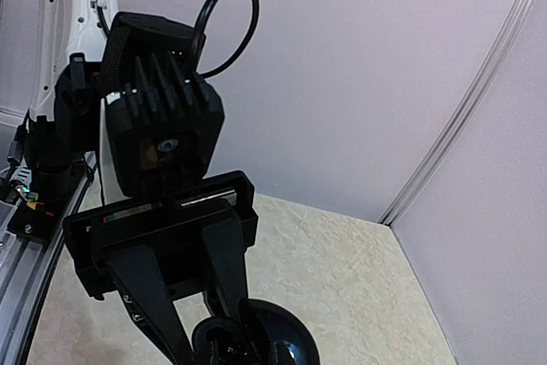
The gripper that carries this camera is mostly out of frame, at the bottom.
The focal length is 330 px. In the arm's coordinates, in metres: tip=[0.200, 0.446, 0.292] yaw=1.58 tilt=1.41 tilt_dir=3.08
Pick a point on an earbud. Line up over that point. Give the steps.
Earbud: pixel (240, 343)
Where the gripper would land: (239, 362)
Gap right in the image ≈ 0.002 m
Gap up in the image ≈ 0.010 m
Image right, in the arm's axes = (cos(yaw), sin(yaw)) = (cos(1.58), sin(1.58)) = (-0.009, 1.000)
Image up, in the arm's axes = (-sin(yaw), cos(yaw)) = (-1.000, -0.009)
Move = gap right × image right + gap up × image up = 0.002 × (-0.009, 1.000) + 0.010 × (-1.000, -0.009) = (-0.010, 0.002) m
Goal = tip + move = (0.200, 0.446) + (-0.010, 0.002) = (0.190, 0.448) m
Length of the move = √((-0.010)² + 0.002²) = 0.010 m
Lined up to begin with (within 0.02 m)? 0.010 < 0.02, so yes
